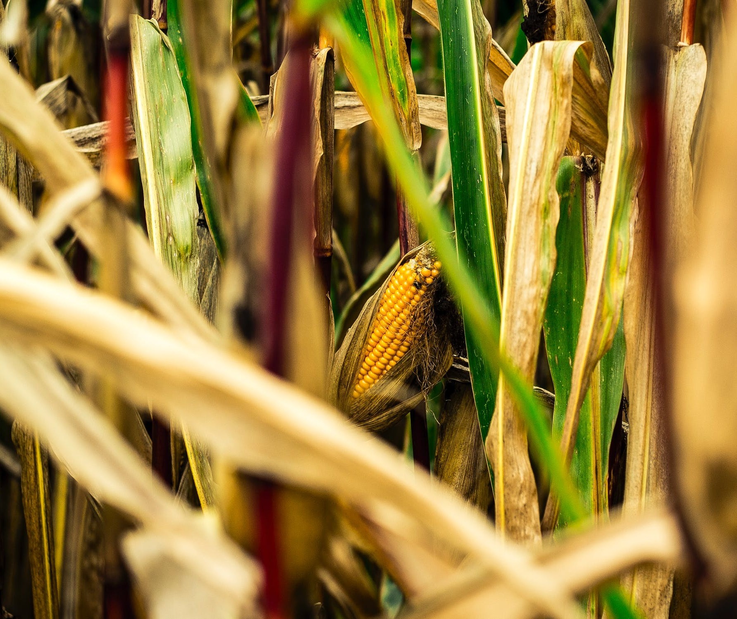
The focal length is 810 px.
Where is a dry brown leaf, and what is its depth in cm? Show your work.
Location: (527, 262)
Edge pixels: (509, 535), (545, 41)
Size in the image = √((545 − 509)² + (535 − 41)²) = 495 px
True size ≈ 39.0 cm
Distance = focal length × true size ÷ size in the image = 810 × 39.0 ÷ 495 = 63.8 cm
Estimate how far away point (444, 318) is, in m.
0.915
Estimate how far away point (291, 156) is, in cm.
39.0
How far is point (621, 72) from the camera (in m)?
0.669
